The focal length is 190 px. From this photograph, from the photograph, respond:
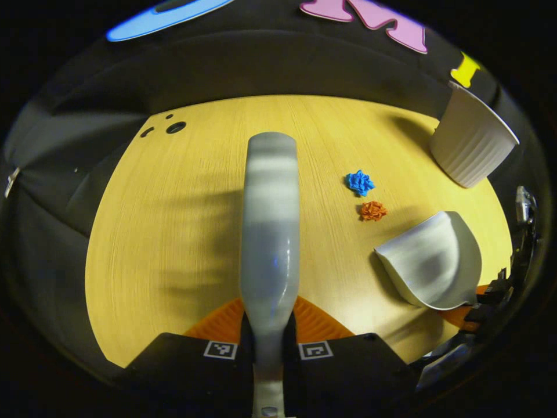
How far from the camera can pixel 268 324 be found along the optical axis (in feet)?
0.30

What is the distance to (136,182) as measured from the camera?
0.29m

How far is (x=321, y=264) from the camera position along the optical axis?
219mm

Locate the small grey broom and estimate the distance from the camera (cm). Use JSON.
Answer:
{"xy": [270, 232], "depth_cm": 11.1}

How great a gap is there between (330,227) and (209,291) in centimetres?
18.5

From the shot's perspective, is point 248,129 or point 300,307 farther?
point 248,129

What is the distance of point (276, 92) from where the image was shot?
1.417ft

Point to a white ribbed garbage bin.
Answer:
(470, 139)

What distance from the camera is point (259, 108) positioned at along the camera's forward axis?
1.334 feet

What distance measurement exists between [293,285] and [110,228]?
339mm

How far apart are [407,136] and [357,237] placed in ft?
1.27

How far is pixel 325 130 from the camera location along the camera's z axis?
1.176ft

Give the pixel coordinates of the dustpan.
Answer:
(432, 261)

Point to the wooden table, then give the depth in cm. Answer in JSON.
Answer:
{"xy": [177, 232], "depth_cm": 23.5}

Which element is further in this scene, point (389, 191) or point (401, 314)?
point (389, 191)

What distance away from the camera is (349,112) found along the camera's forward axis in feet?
1.36

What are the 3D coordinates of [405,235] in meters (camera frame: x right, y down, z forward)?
(0.188, 0.043, 0.226)

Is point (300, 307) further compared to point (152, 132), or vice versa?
point (152, 132)

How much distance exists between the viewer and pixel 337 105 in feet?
1.42

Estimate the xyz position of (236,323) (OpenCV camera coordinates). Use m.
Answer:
(-0.025, 0.080, 0.092)

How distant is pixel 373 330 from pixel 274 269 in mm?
198
